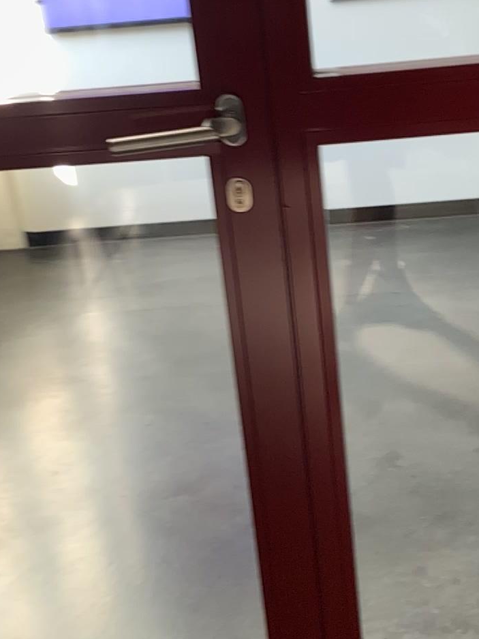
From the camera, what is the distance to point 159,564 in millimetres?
2336

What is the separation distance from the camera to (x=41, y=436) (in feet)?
9.62

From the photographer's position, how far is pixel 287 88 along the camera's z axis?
1.40m

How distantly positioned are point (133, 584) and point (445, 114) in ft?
4.23

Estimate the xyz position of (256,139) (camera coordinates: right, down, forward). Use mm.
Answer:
(23, -237, 1442)

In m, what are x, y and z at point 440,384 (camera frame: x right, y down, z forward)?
(0.55, 0.18, 2.94)

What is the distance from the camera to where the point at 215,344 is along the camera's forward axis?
3410mm

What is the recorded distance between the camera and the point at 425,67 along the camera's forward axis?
4.66 ft

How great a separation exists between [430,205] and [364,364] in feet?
4.34

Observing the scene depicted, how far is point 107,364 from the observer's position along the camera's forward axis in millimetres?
3284

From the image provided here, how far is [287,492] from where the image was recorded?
1655 mm

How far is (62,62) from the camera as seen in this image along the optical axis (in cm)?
403

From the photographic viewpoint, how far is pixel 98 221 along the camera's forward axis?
4346mm

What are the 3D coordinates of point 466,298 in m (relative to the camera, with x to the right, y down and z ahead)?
(0.73, -0.07, 3.47)
